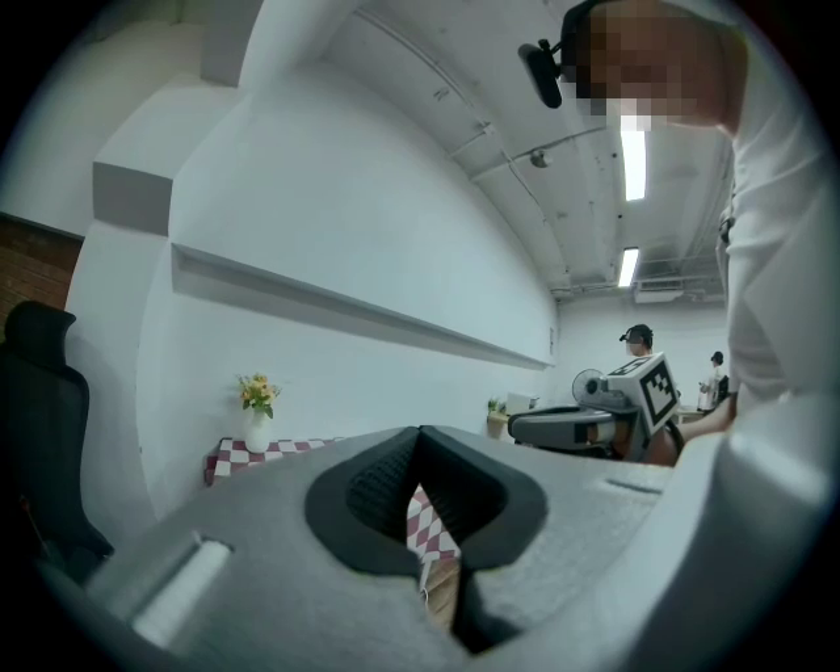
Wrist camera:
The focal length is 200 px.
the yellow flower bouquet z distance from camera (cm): 58.4
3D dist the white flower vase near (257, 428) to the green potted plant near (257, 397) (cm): 14.7
